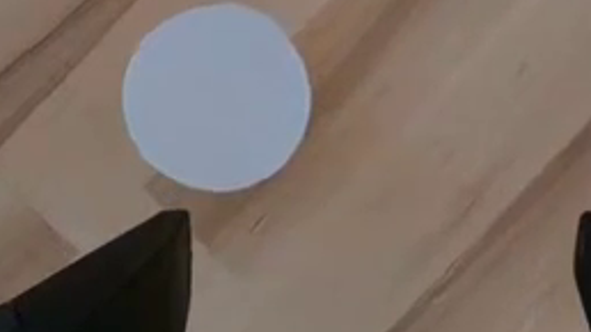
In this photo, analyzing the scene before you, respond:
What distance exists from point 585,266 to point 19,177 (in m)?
0.192

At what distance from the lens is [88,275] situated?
8.2 centimetres

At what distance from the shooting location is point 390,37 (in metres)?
0.248

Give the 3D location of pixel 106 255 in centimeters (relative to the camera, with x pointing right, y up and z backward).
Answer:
(-2.2, -1.0, -8.9)

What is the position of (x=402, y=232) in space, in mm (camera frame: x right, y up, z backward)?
(37, -22, -255)

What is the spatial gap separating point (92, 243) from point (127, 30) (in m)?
0.071

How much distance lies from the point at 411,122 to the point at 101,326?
0.189 meters

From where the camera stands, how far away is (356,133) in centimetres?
25.0

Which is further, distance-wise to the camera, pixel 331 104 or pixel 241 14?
pixel 331 104

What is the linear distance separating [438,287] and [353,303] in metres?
0.030

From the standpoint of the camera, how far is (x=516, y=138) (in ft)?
0.833

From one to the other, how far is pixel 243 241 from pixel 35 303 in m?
0.176

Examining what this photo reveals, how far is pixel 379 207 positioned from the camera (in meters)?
0.253

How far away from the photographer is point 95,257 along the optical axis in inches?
3.48

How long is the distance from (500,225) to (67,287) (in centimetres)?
20.1

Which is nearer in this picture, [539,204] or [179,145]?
[179,145]

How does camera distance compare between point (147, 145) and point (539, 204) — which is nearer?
point (147, 145)

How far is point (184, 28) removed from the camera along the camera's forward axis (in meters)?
0.180

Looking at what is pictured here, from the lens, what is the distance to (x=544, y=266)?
25.9cm

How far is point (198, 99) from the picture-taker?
0.593 ft

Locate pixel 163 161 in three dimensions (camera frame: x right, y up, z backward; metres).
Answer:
(-0.032, 0.001, -0.182)
